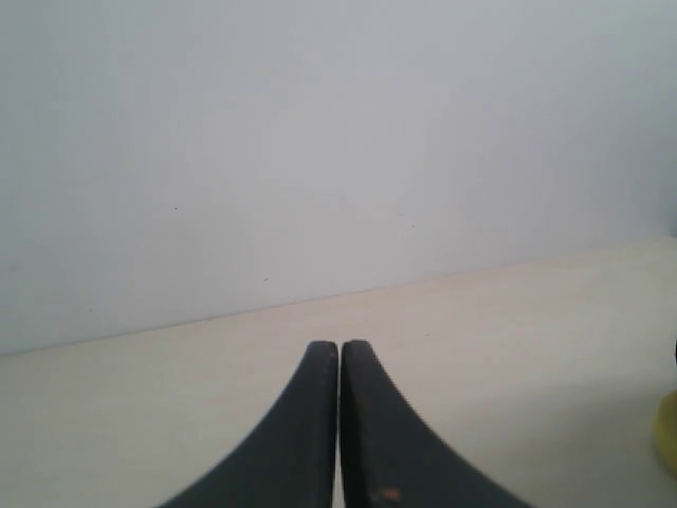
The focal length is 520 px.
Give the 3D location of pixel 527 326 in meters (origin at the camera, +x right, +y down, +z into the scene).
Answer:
(0.199, 0.097, 0.549)

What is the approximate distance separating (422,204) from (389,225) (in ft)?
0.162

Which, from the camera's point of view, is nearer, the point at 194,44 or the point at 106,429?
the point at 106,429

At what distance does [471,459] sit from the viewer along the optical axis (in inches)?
15.62

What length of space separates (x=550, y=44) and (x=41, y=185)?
62.3cm

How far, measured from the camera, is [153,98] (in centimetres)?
60.7

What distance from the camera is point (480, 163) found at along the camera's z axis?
2.112 feet

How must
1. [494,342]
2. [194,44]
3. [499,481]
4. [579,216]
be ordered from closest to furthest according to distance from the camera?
[499,481]
[494,342]
[194,44]
[579,216]

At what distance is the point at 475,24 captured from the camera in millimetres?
585

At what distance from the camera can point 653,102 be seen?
2.040ft

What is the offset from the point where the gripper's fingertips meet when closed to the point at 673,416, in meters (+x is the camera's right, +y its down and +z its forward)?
(0.240, 0.098, 0.258)

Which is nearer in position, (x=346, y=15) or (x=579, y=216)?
(x=346, y=15)

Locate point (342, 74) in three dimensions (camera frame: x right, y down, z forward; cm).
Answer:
(0.6, -18.3, 60.1)

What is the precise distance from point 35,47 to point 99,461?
444 mm

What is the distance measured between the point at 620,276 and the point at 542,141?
0.600 ft

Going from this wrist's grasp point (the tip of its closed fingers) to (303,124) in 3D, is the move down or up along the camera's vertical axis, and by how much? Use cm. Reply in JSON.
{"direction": "up", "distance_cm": 16.4}

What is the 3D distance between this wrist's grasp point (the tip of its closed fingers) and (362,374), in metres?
0.023

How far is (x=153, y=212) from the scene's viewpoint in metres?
0.658

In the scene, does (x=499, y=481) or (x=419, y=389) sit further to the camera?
(x=419, y=389)

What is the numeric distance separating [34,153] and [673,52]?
75.5 centimetres

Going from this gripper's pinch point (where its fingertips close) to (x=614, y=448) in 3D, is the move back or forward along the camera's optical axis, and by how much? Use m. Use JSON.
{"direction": "forward", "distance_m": 0.262}

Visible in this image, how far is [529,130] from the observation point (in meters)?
0.630

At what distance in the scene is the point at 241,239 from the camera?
674mm

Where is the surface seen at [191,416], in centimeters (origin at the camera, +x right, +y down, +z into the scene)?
(-14.1, 17.8, 51.0)

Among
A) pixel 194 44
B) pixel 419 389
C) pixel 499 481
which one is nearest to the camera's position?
pixel 499 481

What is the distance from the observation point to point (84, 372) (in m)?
0.630

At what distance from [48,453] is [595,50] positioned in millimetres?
709
